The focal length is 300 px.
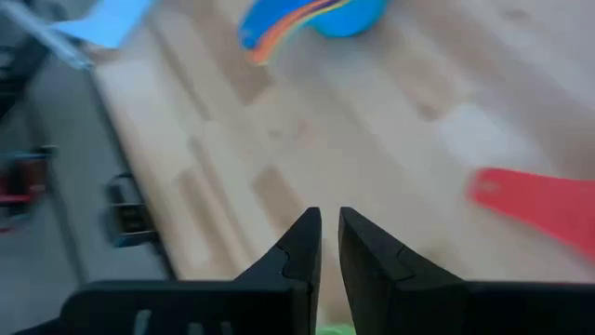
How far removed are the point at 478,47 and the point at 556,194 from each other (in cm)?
13.0

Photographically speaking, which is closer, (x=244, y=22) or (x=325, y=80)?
(x=244, y=22)

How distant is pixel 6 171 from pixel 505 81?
9.413 ft

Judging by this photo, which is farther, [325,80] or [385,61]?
[325,80]

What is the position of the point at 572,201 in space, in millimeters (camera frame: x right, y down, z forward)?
(174, 20, 191)

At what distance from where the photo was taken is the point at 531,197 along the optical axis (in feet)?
0.680

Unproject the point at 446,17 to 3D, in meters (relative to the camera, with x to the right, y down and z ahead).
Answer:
(0.127, -0.134, 0.262)

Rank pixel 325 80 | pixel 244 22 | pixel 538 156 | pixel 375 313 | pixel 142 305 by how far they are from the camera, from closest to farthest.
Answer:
pixel 142 305, pixel 375 313, pixel 538 156, pixel 244 22, pixel 325 80

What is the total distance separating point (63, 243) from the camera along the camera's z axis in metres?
1.874

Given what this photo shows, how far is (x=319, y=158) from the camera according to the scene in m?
0.298

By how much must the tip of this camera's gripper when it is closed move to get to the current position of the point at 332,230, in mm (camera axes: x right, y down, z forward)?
(19, 38, 174)

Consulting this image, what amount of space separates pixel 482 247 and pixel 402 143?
103mm

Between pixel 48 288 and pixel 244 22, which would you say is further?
pixel 48 288

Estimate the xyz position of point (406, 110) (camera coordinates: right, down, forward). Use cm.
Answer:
(9.4, -5.3, 26.7)

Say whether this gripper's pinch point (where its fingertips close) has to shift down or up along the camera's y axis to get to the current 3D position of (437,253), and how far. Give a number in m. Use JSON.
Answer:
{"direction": "down", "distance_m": 0.049}

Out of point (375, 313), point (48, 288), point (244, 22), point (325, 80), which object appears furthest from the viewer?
point (48, 288)

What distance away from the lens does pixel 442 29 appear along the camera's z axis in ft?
0.859

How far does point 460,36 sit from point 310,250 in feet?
0.862

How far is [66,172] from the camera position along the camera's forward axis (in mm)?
1952

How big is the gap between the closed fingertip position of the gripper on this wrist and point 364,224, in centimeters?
2.2

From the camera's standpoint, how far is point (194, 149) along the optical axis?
1.222ft

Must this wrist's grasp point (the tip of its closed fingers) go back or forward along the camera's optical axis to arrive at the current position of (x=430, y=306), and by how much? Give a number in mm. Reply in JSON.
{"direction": "back", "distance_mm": 63}

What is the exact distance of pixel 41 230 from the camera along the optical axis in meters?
2.003

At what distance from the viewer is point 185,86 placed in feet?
1.294

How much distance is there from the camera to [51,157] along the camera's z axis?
6.735 feet

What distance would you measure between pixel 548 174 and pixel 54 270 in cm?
249.1

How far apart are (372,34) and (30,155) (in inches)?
104.56
